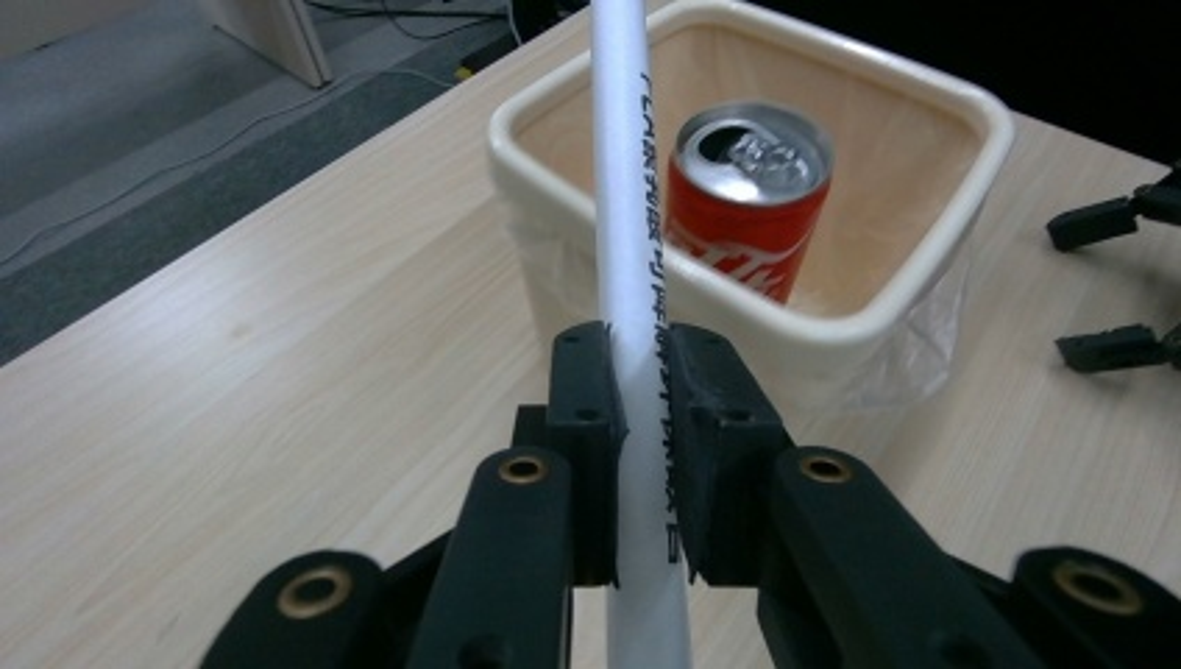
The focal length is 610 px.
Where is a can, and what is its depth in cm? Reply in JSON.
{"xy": [753, 157], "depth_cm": 20.5}
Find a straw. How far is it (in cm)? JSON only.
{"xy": [644, 603], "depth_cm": 8.2}
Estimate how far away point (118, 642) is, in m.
0.260
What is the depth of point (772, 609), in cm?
7.2
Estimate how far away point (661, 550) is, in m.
0.085
